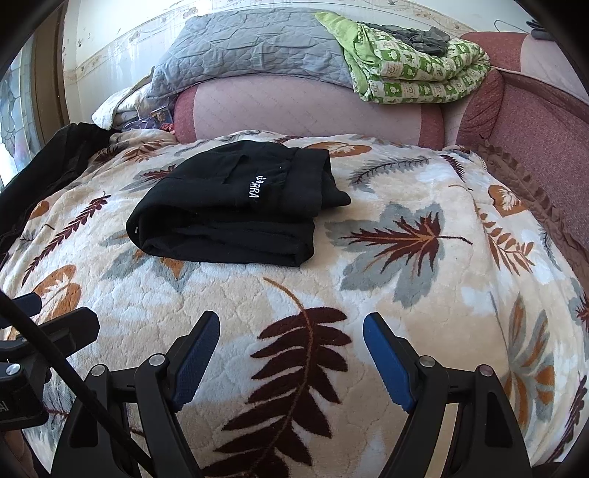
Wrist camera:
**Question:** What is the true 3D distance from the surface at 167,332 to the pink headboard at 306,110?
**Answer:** 54.7 centimetres

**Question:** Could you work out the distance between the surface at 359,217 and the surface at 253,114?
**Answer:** 44.2 centimetres

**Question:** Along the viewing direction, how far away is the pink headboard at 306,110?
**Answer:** 47.9 centimetres

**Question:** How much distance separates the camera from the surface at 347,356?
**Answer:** 12.3 centimetres

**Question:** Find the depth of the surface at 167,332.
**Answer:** 13.1 centimetres

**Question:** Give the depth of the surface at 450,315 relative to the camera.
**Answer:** 13.4 centimetres

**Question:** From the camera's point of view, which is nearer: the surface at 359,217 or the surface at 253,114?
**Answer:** the surface at 359,217

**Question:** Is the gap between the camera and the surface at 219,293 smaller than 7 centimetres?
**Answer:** no

